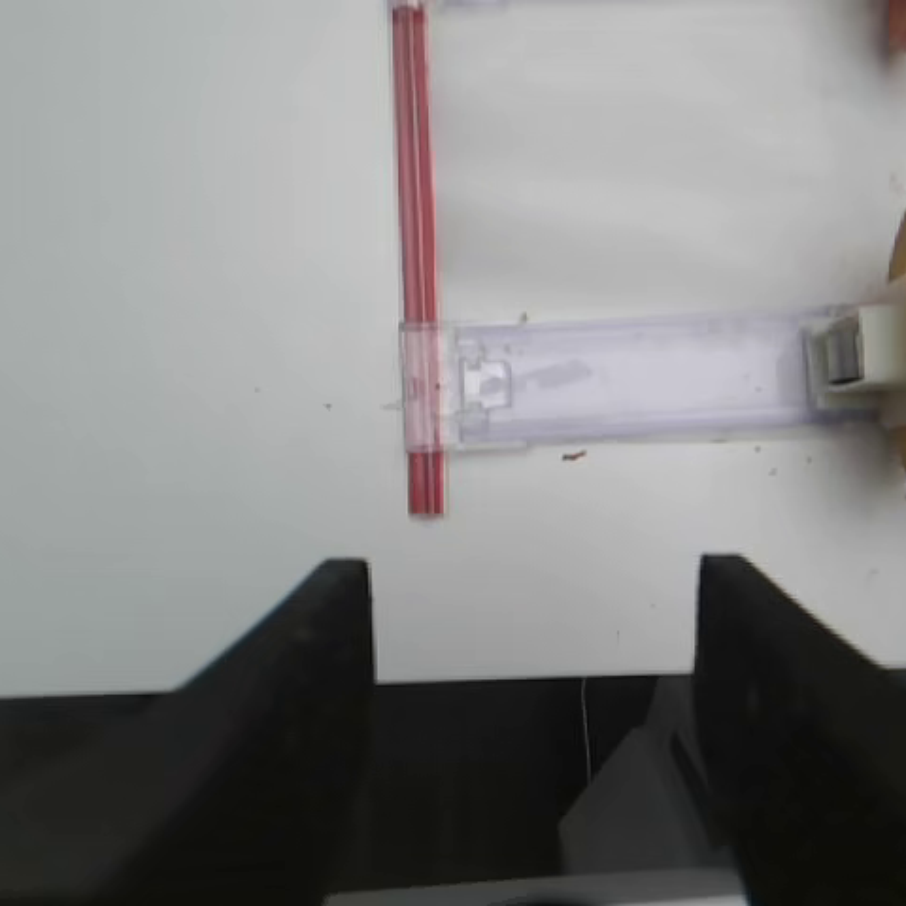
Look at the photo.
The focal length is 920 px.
Input: Estimate depth: the red strip at (410, 76). (Unit: inches) Digits only.
Output: 11.2
Input: How far left or right should I steer the arm to line up with the red strip at (410, 76)? (Unit: inches) Digits only. Count right as positive.
Output: -1.4
Input: Looking at this wrist-camera photo, should the end effector go up or down to be pointed right at the red strip at (410, 76)?
Output: up
